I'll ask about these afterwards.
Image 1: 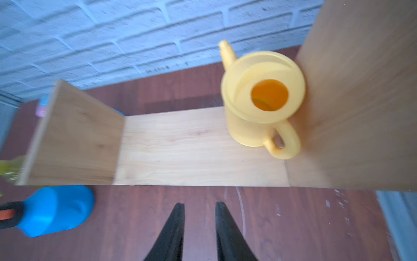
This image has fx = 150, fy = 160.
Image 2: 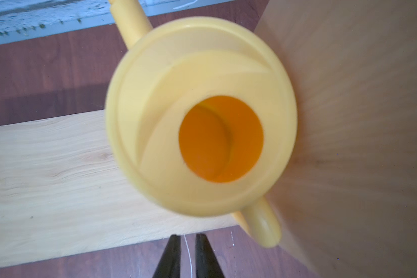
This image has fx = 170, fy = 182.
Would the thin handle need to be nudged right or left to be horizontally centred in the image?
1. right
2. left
1
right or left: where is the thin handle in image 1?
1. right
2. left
1
